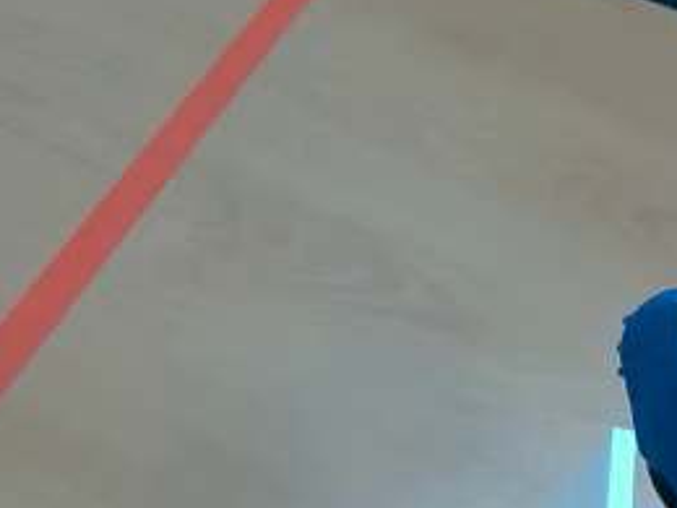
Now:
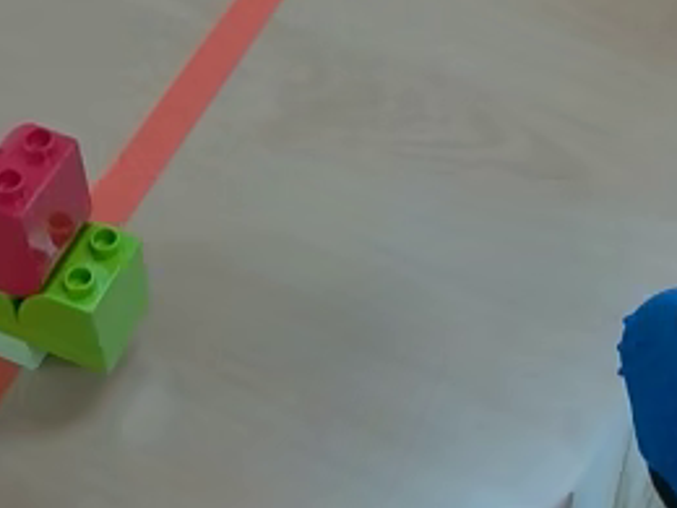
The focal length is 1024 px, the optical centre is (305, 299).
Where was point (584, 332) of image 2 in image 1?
[469, 478]
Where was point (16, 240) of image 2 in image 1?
moved
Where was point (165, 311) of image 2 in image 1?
[69, 441]
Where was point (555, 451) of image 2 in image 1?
out of view
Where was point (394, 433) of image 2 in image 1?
out of view
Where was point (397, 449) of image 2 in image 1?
out of view
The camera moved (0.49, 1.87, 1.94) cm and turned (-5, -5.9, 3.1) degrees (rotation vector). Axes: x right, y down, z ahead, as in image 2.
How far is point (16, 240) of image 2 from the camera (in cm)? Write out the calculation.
In image 1: it moved, so can't triangulate
Depth by eye ≈ 28.4 cm
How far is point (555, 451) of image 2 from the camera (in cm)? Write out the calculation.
In image 1: out of view, so can't triangulate
Depth by eye ≈ 34.3 cm
